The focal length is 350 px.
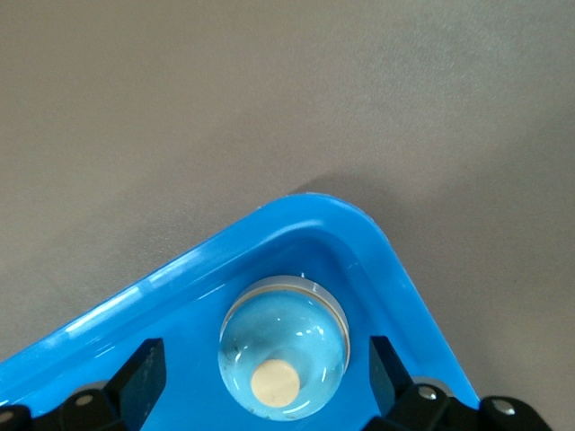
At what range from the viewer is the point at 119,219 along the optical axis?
0.185 meters

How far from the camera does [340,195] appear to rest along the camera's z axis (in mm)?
171

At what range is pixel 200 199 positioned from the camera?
0.179m

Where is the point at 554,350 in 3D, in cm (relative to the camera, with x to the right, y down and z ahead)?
(13.0, 6.6, 16.9)

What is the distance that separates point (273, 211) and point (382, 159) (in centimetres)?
6.3

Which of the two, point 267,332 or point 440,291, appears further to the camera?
point 440,291

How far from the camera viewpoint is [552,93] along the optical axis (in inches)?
6.10

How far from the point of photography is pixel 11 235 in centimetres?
19.3

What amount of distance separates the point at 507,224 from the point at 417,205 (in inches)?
1.70

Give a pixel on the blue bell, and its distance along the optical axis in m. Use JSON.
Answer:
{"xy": [285, 360], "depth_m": 0.138}

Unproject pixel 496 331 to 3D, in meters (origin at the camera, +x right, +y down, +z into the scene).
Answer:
(0.102, 0.057, 0.171)

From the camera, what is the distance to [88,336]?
0.507 feet

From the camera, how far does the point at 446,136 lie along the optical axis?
0.162m

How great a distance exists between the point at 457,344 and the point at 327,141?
12.1 centimetres

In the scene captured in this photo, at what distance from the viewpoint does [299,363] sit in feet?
0.461

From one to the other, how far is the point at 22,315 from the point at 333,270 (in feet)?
0.592

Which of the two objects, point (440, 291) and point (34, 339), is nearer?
point (440, 291)

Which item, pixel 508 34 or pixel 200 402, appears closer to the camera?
pixel 508 34
